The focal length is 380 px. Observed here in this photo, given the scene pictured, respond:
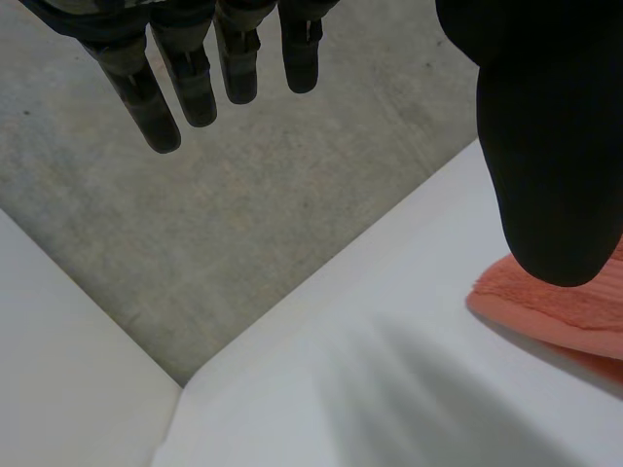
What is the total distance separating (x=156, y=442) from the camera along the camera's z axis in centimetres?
48.1

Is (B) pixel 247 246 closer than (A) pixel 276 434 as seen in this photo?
No

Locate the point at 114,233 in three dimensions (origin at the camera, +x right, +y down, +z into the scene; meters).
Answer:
(-0.314, -0.004, 0.602)

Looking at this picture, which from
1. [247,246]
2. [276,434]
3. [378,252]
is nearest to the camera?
[276,434]

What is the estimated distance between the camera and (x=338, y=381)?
1.083 feet

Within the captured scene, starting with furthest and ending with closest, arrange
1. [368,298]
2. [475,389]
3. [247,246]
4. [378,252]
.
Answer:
[247,246] → [378,252] → [368,298] → [475,389]

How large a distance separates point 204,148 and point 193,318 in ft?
0.926

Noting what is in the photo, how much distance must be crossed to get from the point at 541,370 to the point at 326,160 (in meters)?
0.482

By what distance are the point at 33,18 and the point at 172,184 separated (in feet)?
0.970

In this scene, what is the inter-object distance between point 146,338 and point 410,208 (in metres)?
0.480

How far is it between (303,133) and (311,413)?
44.0 cm

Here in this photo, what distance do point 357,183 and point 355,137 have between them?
7.6cm

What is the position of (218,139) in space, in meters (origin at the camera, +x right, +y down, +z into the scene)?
(-0.149, -0.154, 0.605)

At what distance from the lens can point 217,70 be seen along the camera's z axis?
1.920 ft

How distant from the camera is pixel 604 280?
228 millimetres

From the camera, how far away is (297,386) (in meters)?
0.371

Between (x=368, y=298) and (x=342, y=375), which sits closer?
(x=342, y=375)

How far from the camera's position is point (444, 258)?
1.258 feet

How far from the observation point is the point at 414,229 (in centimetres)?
50.6

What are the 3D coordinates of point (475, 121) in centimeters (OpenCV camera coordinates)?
(28.5, -20.2, 66.4)

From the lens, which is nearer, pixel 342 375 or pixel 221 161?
pixel 342 375

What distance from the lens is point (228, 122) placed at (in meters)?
0.603

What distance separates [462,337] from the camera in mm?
273
